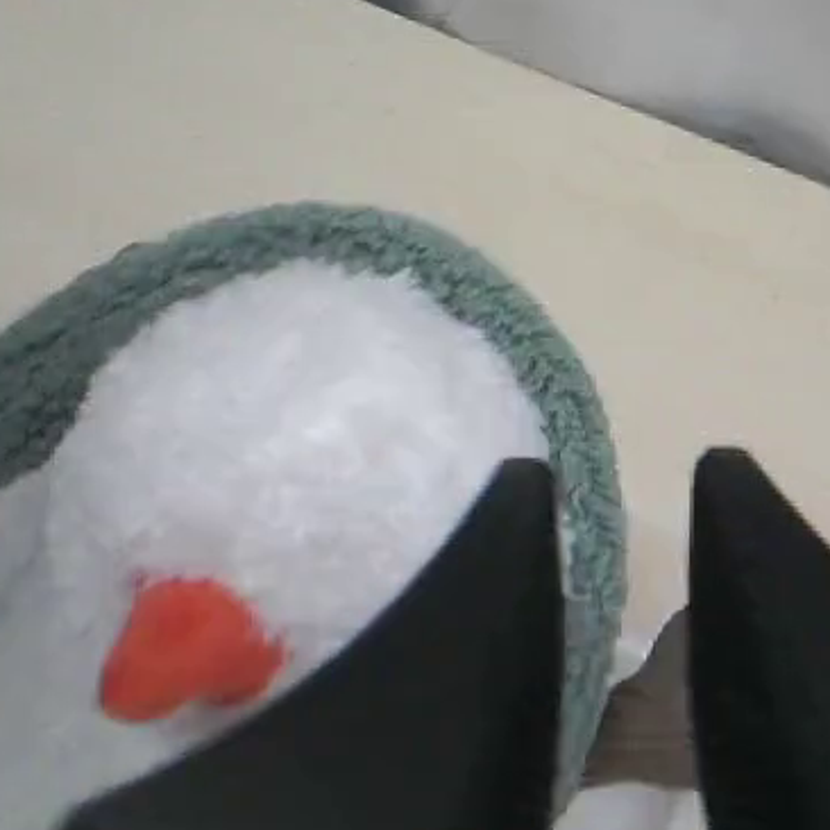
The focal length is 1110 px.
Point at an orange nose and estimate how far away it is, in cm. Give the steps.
Location: (193, 642)
Opposite edges: (192, 579), (192, 701)
Size in pixels = 701 - 579 = 122 px
True size ≈ 2.0 cm
Distance from the camera = focal length · true size / size in pixels = 1110 · 2.0 / 122 = 18.2 cm
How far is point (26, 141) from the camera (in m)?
0.44
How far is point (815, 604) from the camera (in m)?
0.08
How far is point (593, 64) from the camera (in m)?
0.47
